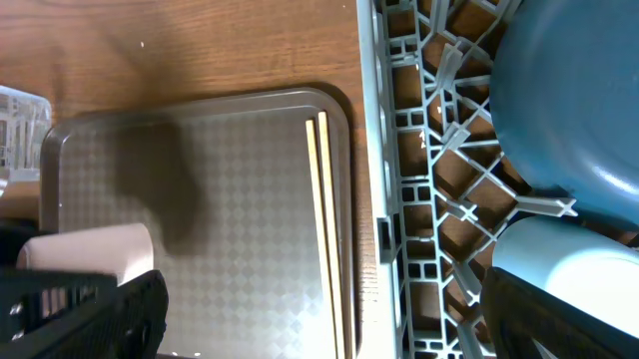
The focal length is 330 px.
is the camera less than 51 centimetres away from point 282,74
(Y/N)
Y
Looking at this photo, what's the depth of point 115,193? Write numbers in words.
Forty centimetres
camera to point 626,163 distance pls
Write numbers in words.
Seventeen centimetres
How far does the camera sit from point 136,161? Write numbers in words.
Thirty-nine centimetres
